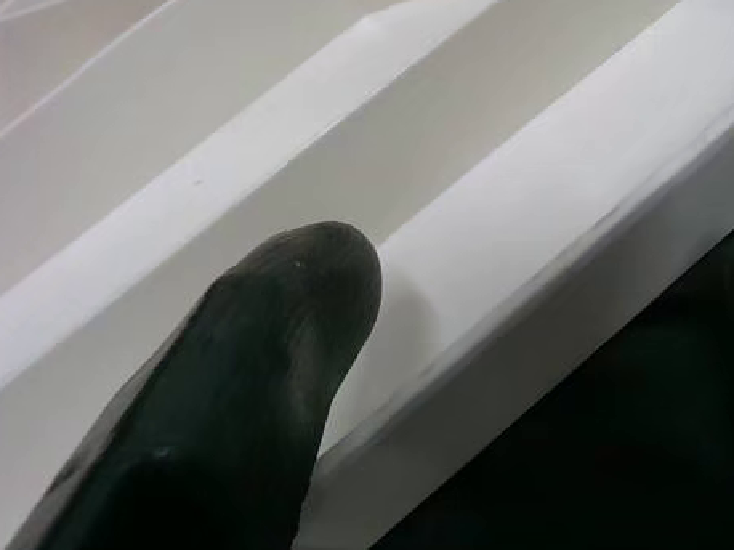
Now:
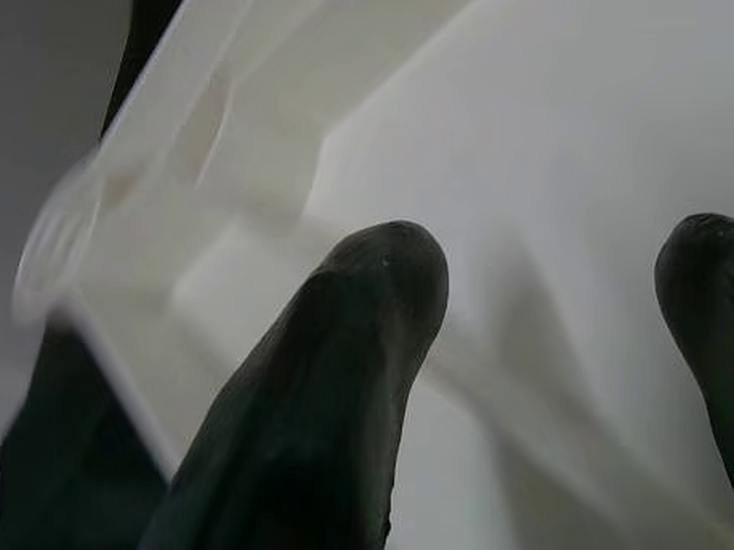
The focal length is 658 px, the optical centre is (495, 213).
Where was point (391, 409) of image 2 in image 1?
on the gripper
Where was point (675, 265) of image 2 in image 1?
on the gripper
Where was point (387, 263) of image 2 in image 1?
on the gripper
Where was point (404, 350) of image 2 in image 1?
on the gripper
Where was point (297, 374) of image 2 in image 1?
on the gripper
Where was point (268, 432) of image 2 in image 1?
on the gripper
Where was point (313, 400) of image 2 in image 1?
on the gripper
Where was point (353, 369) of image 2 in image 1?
on the gripper
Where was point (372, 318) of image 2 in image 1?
on the gripper
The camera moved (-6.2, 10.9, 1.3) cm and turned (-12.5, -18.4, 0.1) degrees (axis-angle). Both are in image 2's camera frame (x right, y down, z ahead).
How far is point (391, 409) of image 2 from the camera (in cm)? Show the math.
In image 1: it moves with the camera, so can't triangulate
Estimated depth ~ 8.0 cm
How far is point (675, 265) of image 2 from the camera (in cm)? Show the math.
In image 1: it moves with the camera, so can't triangulate
Estimated depth ~ 9.1 cm
